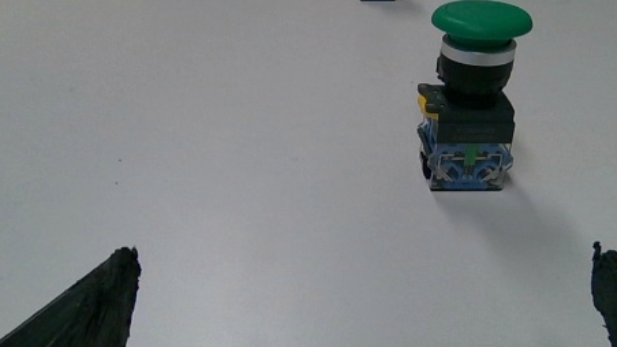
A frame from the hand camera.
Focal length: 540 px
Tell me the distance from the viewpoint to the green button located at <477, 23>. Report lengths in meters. The depth is 0.203 meters.
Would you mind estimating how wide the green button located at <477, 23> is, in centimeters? 3.6 centimeters
